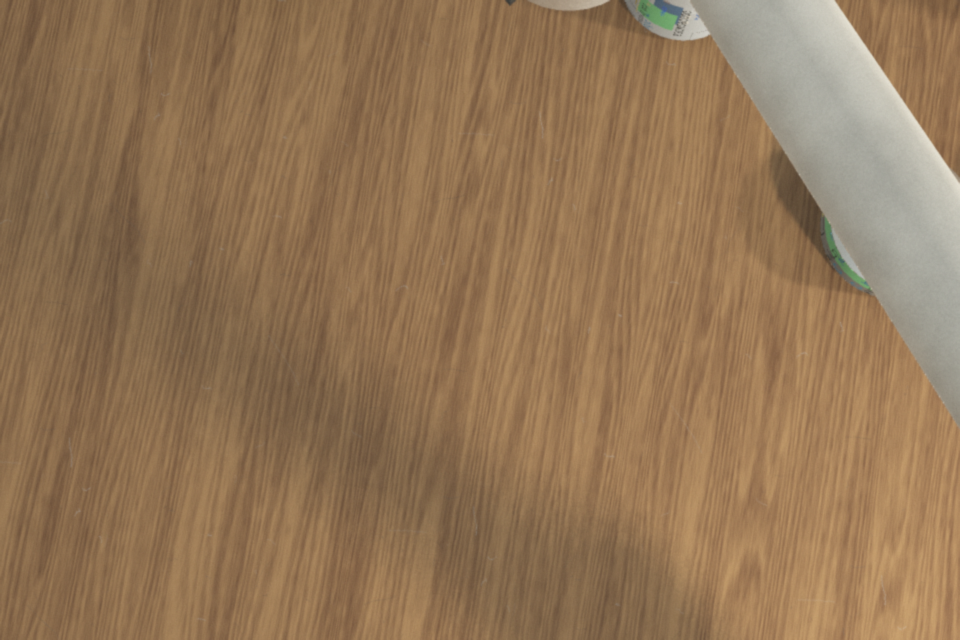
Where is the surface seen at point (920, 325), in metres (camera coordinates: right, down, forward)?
(0.132, 0.002, 0.458)

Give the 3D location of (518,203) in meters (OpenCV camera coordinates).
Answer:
(0.023, -0.071, 0.927)

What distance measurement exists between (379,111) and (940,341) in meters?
0.537

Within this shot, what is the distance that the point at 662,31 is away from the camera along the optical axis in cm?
92.6

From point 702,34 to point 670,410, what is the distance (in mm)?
229

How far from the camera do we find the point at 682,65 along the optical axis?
93.8cm

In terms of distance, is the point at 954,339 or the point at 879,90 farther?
the point at 879,90

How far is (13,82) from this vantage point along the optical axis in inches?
36.83

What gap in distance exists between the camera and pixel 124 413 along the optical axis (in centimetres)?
91.0

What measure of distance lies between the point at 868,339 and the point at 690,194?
137 millimetres

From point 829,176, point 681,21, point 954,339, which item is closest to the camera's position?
point 954,339

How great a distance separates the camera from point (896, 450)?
2.980ft

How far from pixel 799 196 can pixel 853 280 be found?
6.3 cm

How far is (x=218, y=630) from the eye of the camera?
2.932ft

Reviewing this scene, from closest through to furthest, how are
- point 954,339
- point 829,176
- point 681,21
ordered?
point 954,339 → point 829,176 → point 681,21

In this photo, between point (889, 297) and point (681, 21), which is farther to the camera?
point (681, 21)

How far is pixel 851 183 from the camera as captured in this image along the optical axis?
47.3 cm

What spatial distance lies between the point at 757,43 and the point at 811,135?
0.037 m

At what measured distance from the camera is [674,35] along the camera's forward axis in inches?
36.48

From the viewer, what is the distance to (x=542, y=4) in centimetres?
74.0

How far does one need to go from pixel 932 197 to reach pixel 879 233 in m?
0.019

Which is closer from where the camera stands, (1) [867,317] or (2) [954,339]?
(2) [954,339]

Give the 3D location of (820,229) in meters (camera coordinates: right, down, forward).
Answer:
(0.205, -0.054, 0.921)
